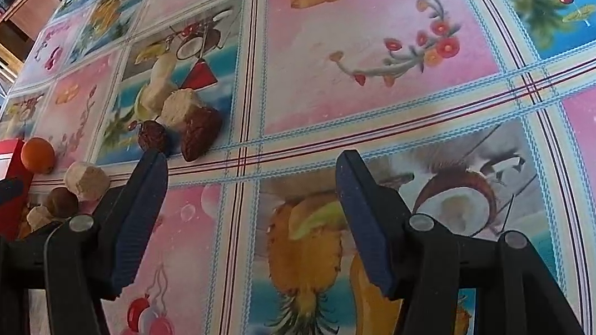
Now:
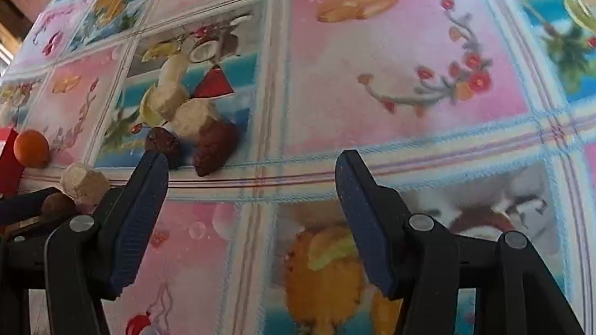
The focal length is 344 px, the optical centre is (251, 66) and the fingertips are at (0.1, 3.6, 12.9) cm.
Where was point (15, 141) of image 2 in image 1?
[22, 150]
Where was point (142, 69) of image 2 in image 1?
[135, 71]
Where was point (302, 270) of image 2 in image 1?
[283, 241]
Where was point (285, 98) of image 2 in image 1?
[263, 81]
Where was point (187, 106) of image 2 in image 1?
[173, 98]
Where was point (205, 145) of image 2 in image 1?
[190, 131]
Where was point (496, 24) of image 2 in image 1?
out of view
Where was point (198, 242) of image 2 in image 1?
[189, 223]
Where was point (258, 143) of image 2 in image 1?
[240, 125]
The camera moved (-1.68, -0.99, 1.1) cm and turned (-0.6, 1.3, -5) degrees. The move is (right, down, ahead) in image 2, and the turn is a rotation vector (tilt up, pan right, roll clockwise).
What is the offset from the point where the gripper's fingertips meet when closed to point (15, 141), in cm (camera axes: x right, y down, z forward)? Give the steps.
Same point in image 1: (22, 150)
Lens distortion: too large to triangulate
Depth ≈ 23.8 cm
Right of the camera ≈ -20.1 cm
Down from the camera ≈ 6.4 cm
Offset = (right, down, depth) - fingertips = (-20.1, 6.4, 23.8) - (0.1, 3.6, 12.9) = (-20.2, 2.8, 10.9) cm
If I closed now, would that point be between the fingertips? no
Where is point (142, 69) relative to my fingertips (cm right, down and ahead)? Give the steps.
Same point in image 1: (135, 71)
Lens distortion: small
Corrected for the turn = (135, 71) rotated by (0.6, -1.3, 5) degrees = (126, 57)
Shift in x = 126 - 142 = -16 px
Pixels from centre = 126 - 251 = -125 px
Depth = (focal length · move right - pixels from centre · move ahead) / shift = (344 · (-1.68) - (-125) · 1.1) / (-16) = (-577.92 - (-137.5)) / (-16) = -440.42 / (-16) = 27.5 cm
Right of the camera ≈ -9.1 cm
Down from the camera ≈ 0.2 cm
Offset = (right, down, depth) - fingertips = (-9.1, 0.2, 27.5) - (0.1, 3.6, 12.9) = (-9.2, -3.4, 14.6) cm
If I closed now, would that point be between the fingertips? no
